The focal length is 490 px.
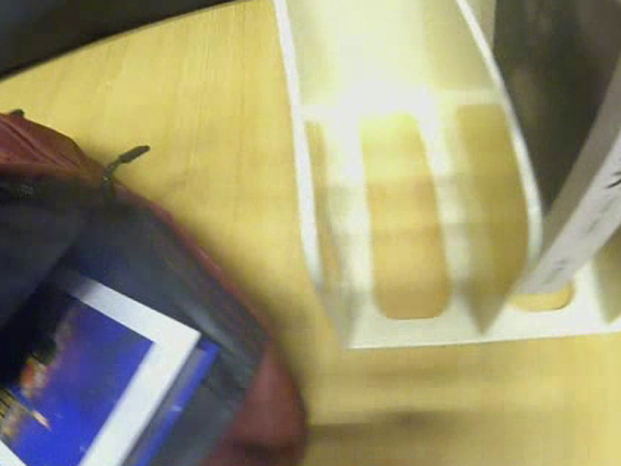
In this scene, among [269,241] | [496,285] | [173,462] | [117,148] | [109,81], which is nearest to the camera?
[173,462]

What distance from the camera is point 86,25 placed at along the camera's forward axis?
0.48 m

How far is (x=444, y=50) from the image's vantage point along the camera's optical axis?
32.3 cm

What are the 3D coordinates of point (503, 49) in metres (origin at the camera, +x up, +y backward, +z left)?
(0.121, -0.241, -0.116)

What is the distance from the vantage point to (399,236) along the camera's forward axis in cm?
31.4

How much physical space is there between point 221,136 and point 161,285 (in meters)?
0.18

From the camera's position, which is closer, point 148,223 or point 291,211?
point 148,223

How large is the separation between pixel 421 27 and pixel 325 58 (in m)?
0.07

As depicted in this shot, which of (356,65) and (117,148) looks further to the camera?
(117,148)

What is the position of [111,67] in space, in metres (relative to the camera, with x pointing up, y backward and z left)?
(0.234, -0.505, 0.223)

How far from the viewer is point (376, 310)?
29.1 centimetres

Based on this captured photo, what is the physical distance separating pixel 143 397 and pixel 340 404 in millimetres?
117

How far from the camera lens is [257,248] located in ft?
1.10

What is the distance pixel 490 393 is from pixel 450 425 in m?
0.03

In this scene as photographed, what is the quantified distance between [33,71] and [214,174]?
405 mm

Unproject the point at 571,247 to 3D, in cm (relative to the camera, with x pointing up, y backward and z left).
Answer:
(-0.3, -20.1, -12.4)

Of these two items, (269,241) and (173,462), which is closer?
(173,462)

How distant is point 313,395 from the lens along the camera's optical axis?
0.27 m

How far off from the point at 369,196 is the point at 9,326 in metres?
0.29

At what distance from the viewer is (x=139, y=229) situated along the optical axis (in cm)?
27.9

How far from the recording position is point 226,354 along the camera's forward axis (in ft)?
0.84

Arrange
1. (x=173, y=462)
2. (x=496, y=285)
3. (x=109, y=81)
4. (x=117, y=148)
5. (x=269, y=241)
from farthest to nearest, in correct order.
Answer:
(x=109, y=81), (x=117, y=148), (x=269, y=241), (x=496, y=285), (x=173, y=462)

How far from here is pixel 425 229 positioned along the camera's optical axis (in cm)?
31.3
